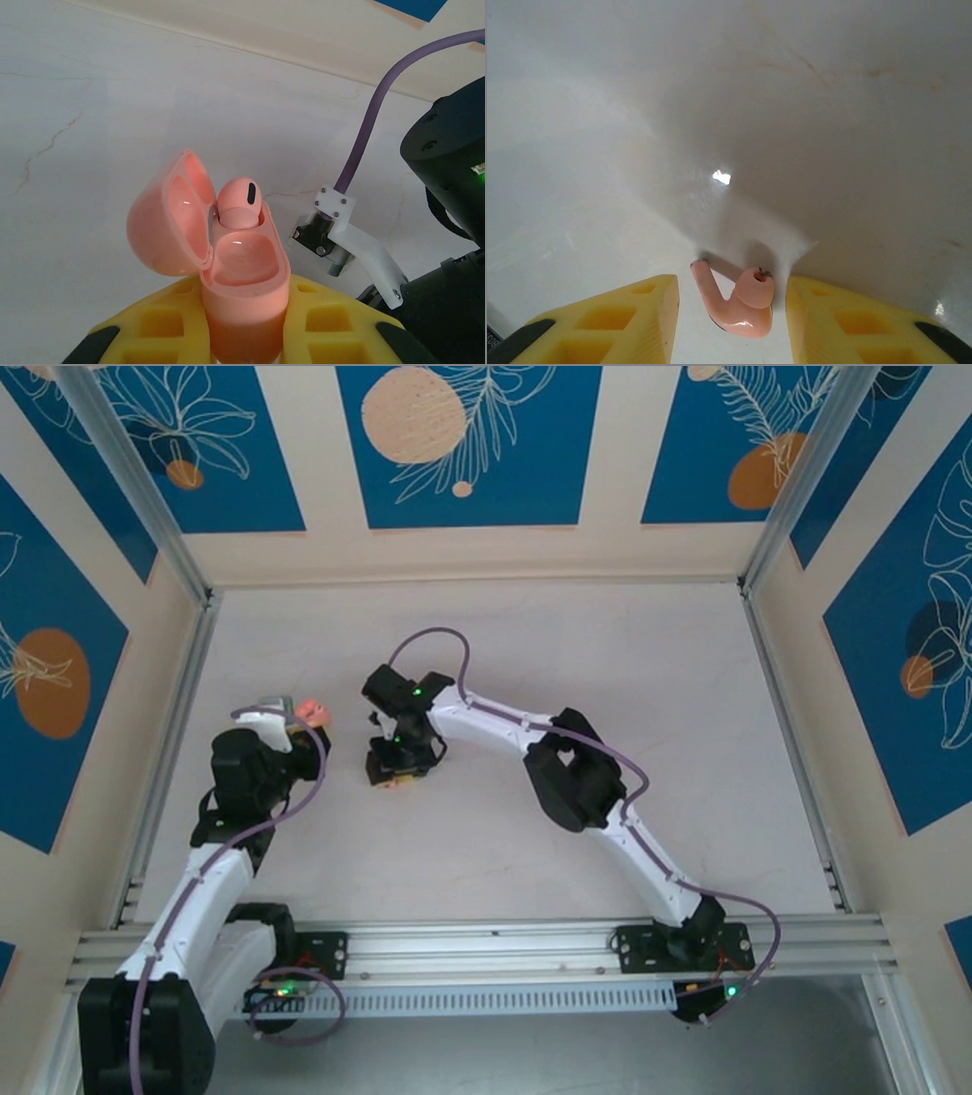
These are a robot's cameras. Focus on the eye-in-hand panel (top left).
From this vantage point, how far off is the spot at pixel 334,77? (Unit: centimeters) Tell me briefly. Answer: The depth of the spot at pixel 334,77 is 55.6cm.
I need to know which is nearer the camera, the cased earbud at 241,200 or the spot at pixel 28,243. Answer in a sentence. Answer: Measured from the camera, the closer of the cased earbud at 241,200 and the spot at pixel 28,243 is the cased earbud at 241,200.
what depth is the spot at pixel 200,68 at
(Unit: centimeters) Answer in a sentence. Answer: Along the camera's viewing axis, the spot at pixel 200,68 is 42.3cm out.
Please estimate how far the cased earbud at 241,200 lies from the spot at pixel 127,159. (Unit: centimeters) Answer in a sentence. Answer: As the crow flies, the cased earbud at 241,200 to the spot at pixel 127,159 is 23.3cm.
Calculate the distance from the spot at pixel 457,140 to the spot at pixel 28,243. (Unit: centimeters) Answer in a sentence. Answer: The spot at pixel 457,140 and the spot at pixel 28,243 sit about 26.7cm from each other.
